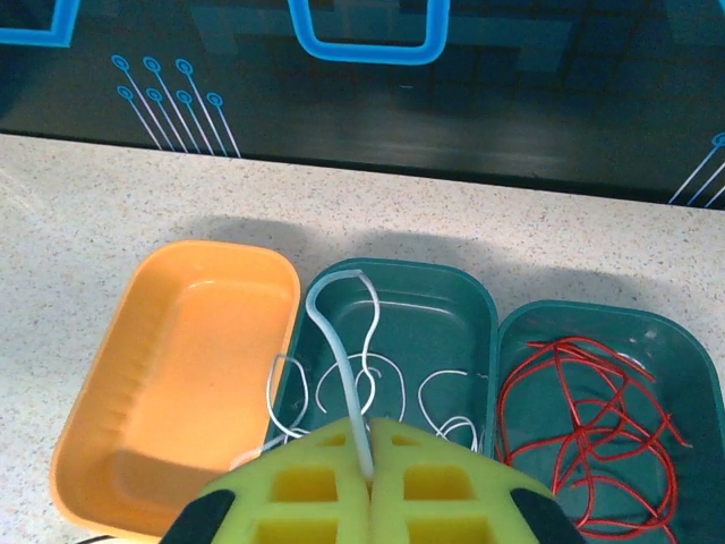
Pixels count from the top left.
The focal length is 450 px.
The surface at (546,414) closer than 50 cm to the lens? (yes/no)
yes
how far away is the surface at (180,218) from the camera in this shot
51.6 cm
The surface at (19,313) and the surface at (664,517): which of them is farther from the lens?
the surface at (19,313)
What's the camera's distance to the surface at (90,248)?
50.7 cm
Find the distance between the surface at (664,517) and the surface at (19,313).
63.6 cm
